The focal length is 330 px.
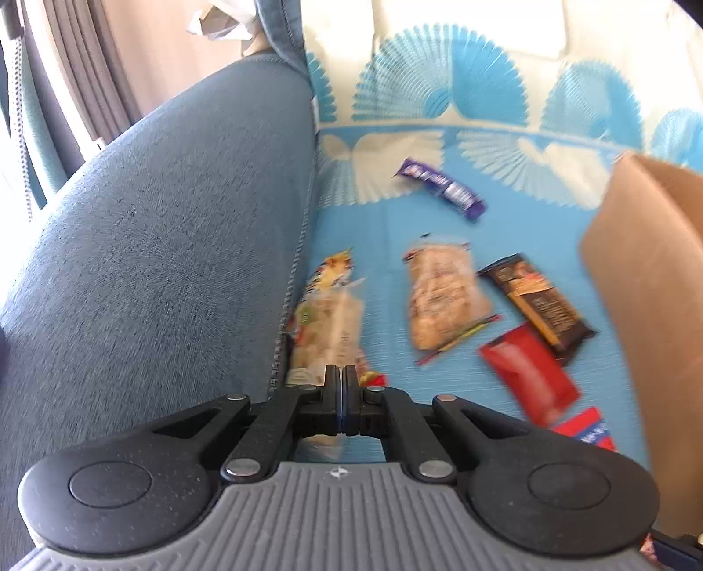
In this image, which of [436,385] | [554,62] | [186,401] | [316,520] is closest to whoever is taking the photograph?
[316,520]

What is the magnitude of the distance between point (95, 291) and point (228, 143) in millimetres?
143

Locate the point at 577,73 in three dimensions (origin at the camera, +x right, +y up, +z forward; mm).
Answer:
(384, 358, 332)

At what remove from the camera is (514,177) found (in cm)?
38.2

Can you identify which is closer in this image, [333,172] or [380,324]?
[380,324]

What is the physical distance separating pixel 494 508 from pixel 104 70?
0.881 m

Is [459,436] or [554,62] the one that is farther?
[554,62]

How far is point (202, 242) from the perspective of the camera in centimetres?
14.9

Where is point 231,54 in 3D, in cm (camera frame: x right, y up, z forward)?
(-23.4, 50.8, 52.8)

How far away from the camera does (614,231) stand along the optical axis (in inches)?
8.82

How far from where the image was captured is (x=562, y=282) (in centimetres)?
27.1

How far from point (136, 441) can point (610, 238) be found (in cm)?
36.2

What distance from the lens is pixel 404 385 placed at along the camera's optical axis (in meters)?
0.229

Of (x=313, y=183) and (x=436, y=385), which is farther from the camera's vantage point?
(x=313, y=183)

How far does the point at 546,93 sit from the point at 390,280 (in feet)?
1.370

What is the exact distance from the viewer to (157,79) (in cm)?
55.7

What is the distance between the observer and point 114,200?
134 mm

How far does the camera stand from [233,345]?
0.487 ft

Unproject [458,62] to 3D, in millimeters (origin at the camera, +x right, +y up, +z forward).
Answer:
(168, 334, 363)

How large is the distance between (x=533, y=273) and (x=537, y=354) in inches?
3.20

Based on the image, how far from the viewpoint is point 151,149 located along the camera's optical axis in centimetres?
16.9

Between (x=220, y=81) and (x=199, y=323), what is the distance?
311 millimetres

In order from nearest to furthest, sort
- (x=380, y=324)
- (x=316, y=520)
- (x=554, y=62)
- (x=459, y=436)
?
(x=316, y=520)
(x=459, y=436)
(x=380, y=324)
(x=554, y=62)
